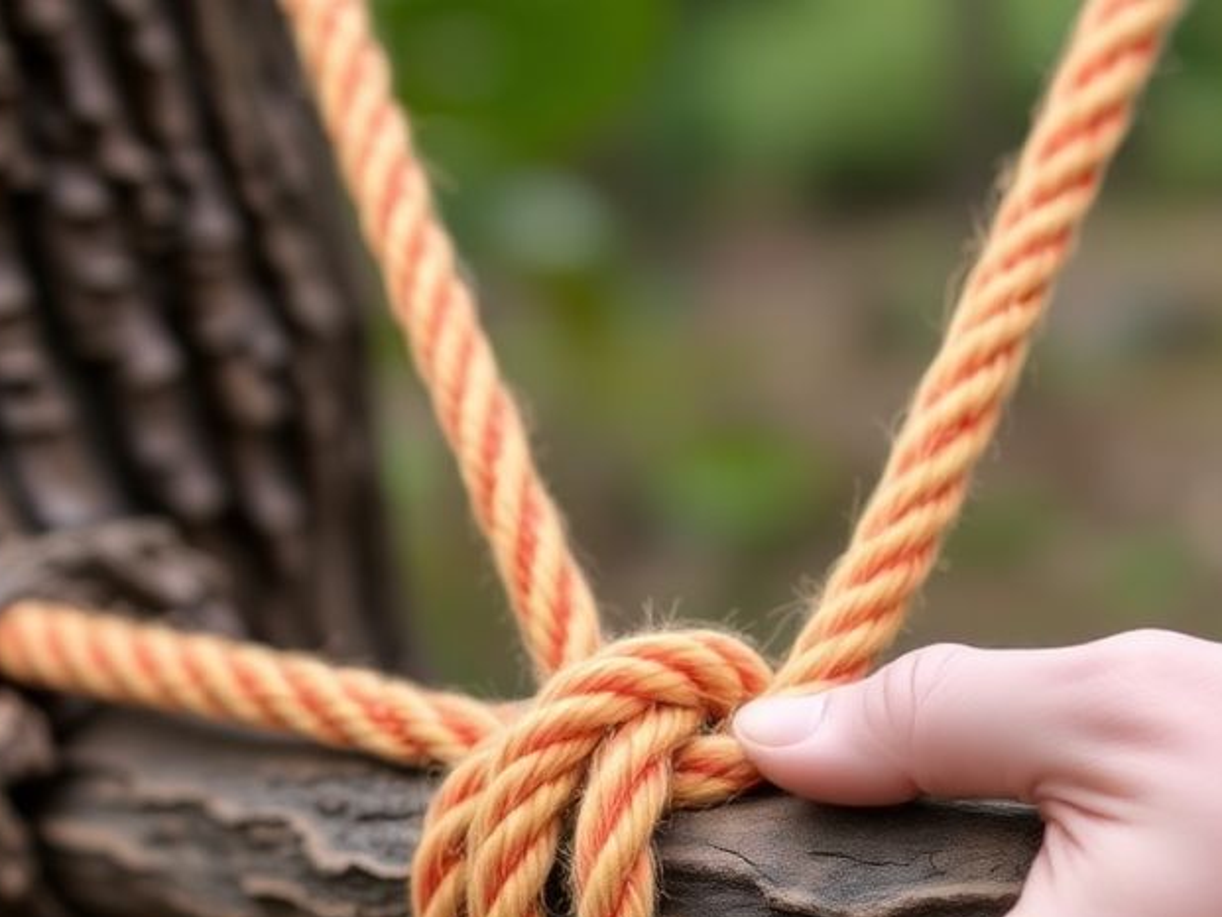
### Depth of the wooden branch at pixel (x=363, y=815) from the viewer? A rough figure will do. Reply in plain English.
About 539 millimeters from the camera.

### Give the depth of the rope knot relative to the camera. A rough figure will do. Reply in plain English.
Somewhere near 486 millimeters.

